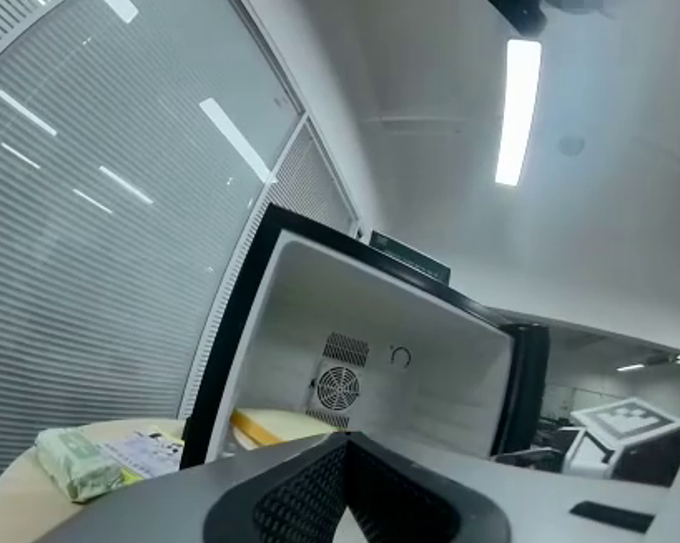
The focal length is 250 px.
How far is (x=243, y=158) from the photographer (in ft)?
3.674

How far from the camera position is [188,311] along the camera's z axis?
930 millimetres

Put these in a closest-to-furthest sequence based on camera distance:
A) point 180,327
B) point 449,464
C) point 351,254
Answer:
point 449,464, point 351,254, point 180,327

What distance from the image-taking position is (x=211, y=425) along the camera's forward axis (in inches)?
7.09

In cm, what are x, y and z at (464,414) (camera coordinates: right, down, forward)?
(20.9, 23.2, 34.8)

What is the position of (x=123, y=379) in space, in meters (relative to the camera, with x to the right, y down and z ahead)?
(-0.775, 0.357, 0.678)

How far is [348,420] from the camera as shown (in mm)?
423

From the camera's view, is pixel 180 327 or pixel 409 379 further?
pixel 180 327

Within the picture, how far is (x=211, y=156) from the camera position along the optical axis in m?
0.970

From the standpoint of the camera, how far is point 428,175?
8.691 ft

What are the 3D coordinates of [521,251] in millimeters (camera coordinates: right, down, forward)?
(2146, -295, 2639)

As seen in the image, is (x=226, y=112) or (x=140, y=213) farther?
(x=226, y=112)

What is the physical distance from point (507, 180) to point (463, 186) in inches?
29.07

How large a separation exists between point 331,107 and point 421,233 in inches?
80.65

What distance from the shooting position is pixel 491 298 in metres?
2.612

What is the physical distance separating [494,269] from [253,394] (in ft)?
10.057

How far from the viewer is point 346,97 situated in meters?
1.911

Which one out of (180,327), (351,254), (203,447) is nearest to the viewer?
(203,447)

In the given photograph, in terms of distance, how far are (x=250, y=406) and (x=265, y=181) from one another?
1.158m

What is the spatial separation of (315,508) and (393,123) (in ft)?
8.739

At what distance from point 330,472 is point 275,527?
3.3 cm

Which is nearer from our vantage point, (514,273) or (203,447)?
(203,447)

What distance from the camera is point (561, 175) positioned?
6.181ft
